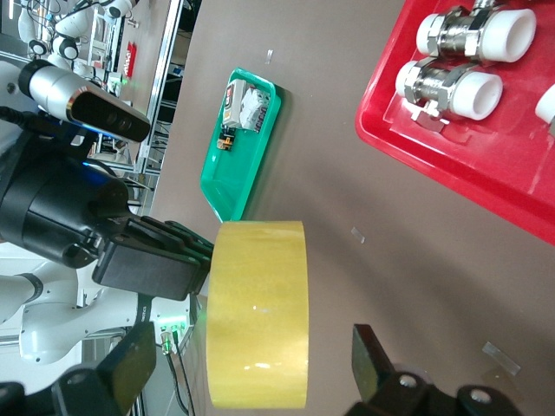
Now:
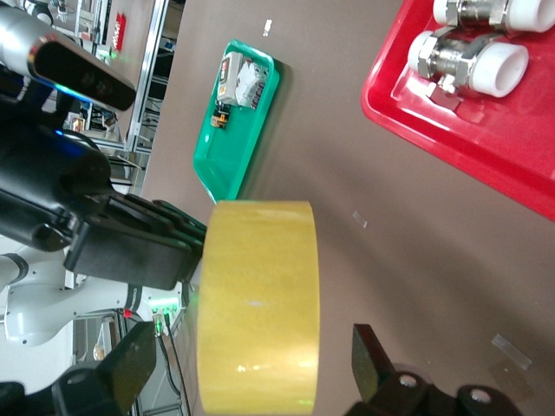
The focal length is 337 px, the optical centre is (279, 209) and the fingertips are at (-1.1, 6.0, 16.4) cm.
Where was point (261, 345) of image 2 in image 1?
[259, 343]
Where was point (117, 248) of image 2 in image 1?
[137, 263]
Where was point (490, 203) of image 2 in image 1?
[476, 217]
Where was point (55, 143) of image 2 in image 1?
[83, 173]
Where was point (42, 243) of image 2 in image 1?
[70, 260]
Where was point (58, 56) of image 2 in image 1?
[90, 103]
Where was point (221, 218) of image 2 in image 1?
[226, 237]
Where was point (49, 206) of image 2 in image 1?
[78, 228]
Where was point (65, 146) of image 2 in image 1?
[91, 175]
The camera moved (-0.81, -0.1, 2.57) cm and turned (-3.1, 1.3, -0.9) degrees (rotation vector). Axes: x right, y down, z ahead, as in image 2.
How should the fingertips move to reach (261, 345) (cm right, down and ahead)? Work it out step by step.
Match in image 1: (259, 343)
Lens distortion: small
With the camera's turn undone = (259, 343) rotated by (3.1, -1.3, 0.9) degrees = (250, 322)
Parallax in y = 322 - 345 = -23 px
Pixels from centre = 322 - 209 = 113 px
Depth = (focal length * move down - pixels from centre * move ahead) / parallax = (337 * (-0.1) - 113 * 2.57) / (-23) = (-33.7 - 290.41) / (-23) = -324.11 / (-23) = 14.1 cm
Right of the camera = (x - centre x) * depth / focal length = (261 - 279) * 14.1 / 337 = -0.8 cm
Down from the camera = (y - centre y) * depth / focal length = (345 - 209) * 14.1 / 337 = 5.7 cm
Offset = (right, down, depth) - fingertips = (-0.8, 5.7, 14.1) - (-1.1, 6.0, 16.4) = (0.3, -0.3, -2.3) cm
Between the fingers? yes
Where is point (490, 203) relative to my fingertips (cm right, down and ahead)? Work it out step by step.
Match in image 1: (476, 217)
Lens distortion: small
With the camera's turn undone = (476, 217) rotated by (3.1, -1.3, 0.9) degrees = (466, 202)
Parallax in x = 466 - 490 = -24 px
Pixels from centre = 466 - 279 = 187 px
Depth = (focal length * move right - pixels from centre * move ahead) / parallax = (337 * (-0.81) - 187 * 2.57) / (-24) = (-272.97 - 480.59) / (-24) = -753.56 / (-24) = 31.4 cm
Right of the camera ~ 19.9 cm
Down from the camera ~ -0.6 cm
Offset = (right, down, depth) - fingertips = (19.9, -0.6, 31.4) - (-1.1, 6.0, 16.4) = (21.0, -6.6, 15.0) cm
Between the fingers? no
